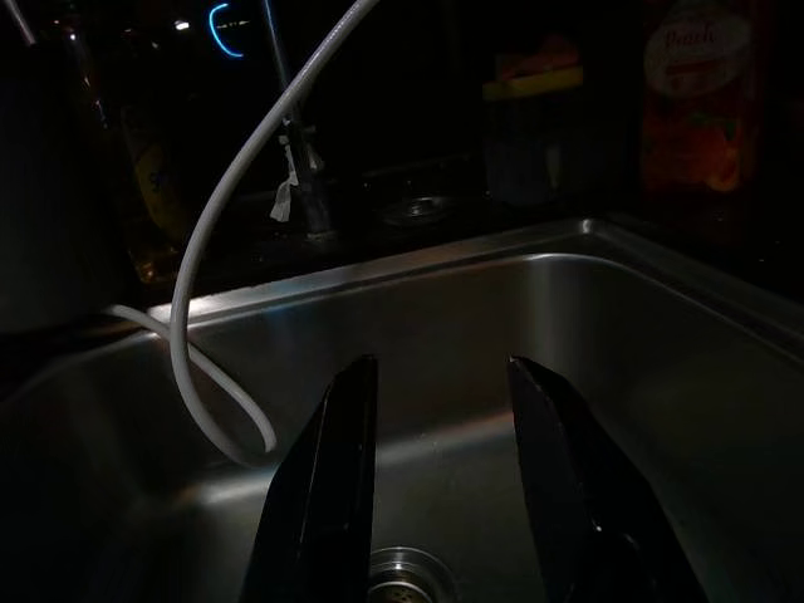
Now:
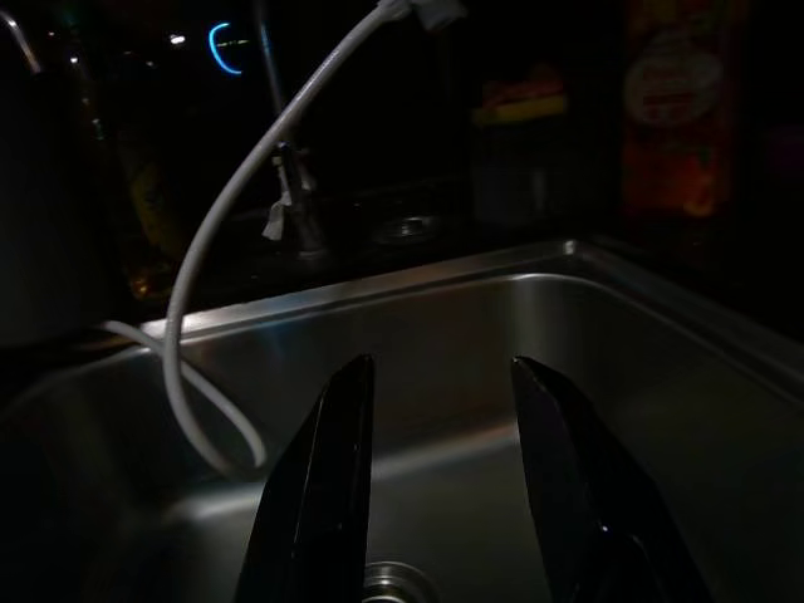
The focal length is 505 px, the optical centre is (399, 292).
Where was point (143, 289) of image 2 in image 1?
[150, 273]
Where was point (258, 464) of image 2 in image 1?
[268, 449]
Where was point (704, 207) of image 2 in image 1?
[728, 182]
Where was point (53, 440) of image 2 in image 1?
[62, 425]
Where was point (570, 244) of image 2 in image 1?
[587, 222]
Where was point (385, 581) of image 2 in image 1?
[398, 566]
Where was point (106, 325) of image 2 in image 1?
[113, 310]
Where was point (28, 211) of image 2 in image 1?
[30, 193]
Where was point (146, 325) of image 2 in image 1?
[154, 310]
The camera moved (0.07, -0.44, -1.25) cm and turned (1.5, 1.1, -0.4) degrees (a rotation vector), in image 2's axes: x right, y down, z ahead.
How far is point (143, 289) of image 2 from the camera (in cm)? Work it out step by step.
In image 1: (150, 273)
Lens distortion: small
Corrected for the turn = (150, 273) rotated by (-1.5, -1.1, 0.4) degrees = (138, 284)
Parallax in x = 138 - 143 = -5 px, too small to triangulate
Depth by eye ≈ 49.2 cm
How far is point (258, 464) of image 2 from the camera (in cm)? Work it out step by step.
In image 1: (268, 449)
Lens distortion: small
Corrected for the turn = (268, 449) rotated by (-1.5, -1.1, 0.4) degrees = (255, 464)
Parallax in x = 255 - 258 = -3 px, too small to triangulate
Depth by eye ≈ 42.5 cm
